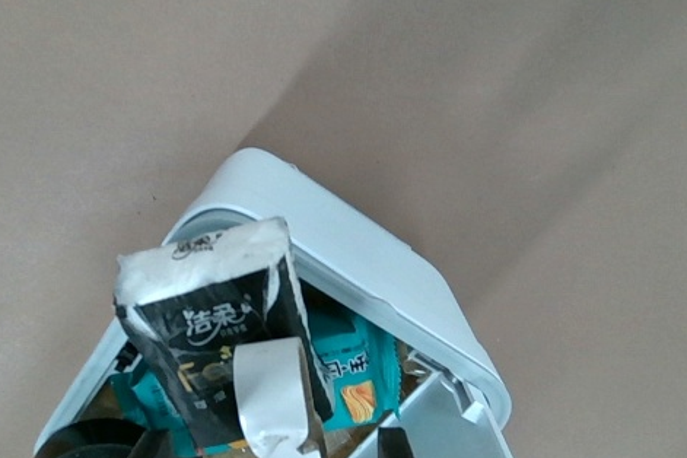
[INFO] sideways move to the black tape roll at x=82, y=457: 7.3 centimetres left
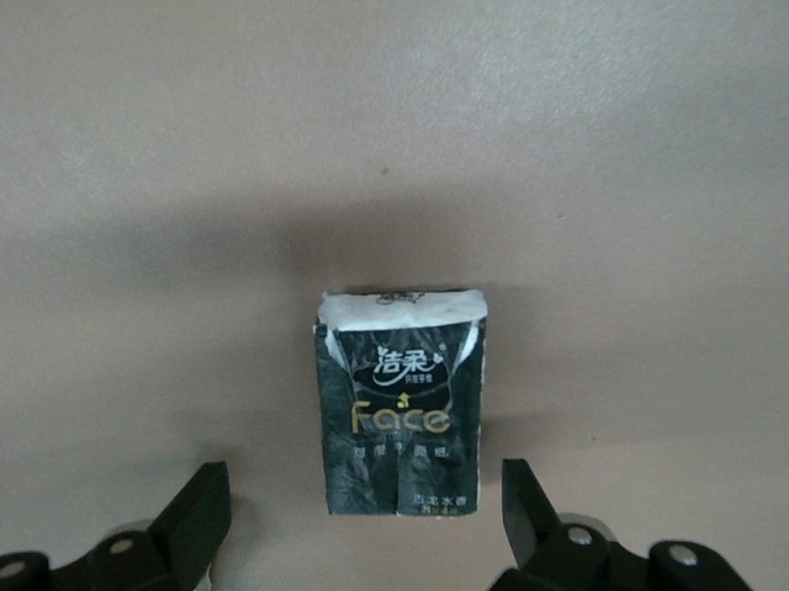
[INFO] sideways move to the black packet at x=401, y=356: 1.2 centimetres right
